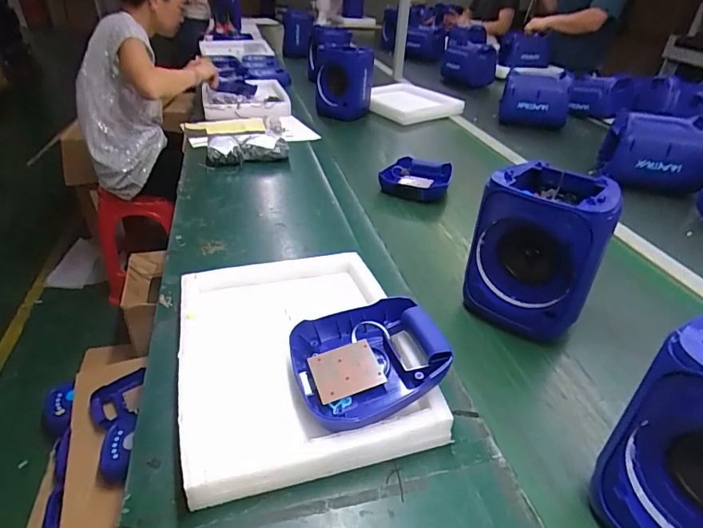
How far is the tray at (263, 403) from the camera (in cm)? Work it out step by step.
Edge pixels: (177, 416), (453, 416)
Real span: about 36.3 cm
Apparent span = 453 - 177 = 276 px
Focal length: about 450 px
Distance = focal length * real span / apparent span = 450 * 36.3 / 276 = 59.2 cm
